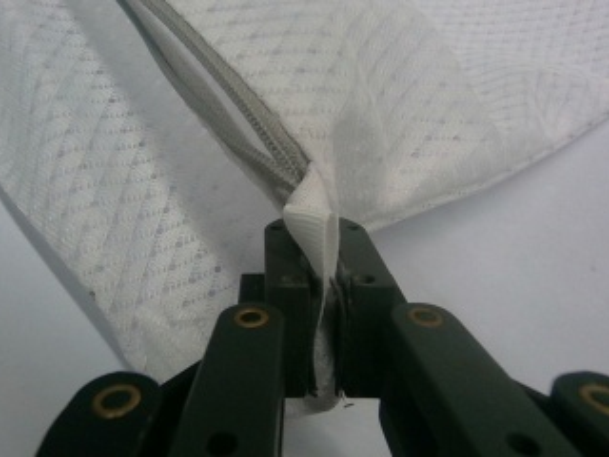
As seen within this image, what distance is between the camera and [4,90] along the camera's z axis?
0.143 metres

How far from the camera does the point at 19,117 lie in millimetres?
135

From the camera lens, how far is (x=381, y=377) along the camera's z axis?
0.076 m

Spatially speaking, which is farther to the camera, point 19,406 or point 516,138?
point 516,138

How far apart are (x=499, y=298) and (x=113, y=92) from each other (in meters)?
0.148

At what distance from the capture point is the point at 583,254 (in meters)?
0.145

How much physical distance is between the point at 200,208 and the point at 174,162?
0.064 feet

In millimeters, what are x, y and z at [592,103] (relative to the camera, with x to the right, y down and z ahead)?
(113, -49, 170)

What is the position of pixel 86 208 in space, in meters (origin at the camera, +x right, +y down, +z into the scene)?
(-0.064, -0.006, 0.116)

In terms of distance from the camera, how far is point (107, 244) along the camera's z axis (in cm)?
11.1

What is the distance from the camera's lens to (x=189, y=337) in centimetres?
10.1

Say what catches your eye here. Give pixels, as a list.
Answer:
- grey zip [263,120]

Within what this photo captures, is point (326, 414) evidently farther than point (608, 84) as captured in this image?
No

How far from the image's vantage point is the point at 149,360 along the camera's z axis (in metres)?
0.097

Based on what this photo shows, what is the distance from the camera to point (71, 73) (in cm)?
14.5

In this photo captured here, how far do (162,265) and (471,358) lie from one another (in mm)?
80

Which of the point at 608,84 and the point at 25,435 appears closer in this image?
the point at 25,435

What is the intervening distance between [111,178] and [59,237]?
2.3 cm
